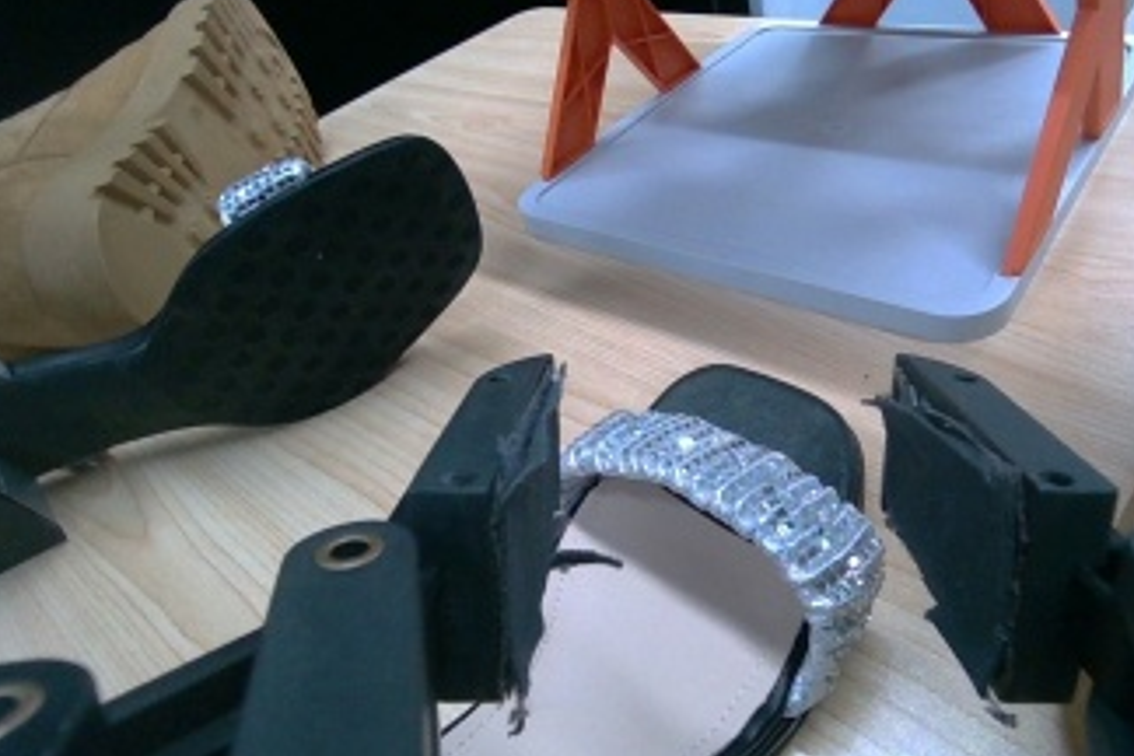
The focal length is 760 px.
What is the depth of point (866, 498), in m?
0.229
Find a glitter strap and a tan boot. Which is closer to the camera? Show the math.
Glitter strap: at (673, 449), depth ~ 19.4 cm
Tan boot: at (71, 194), depth ~ 30.8 cm
Depths: 19.4 < 30.8
Closer: glitter strap
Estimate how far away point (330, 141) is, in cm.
53.1
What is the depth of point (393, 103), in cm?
56.6
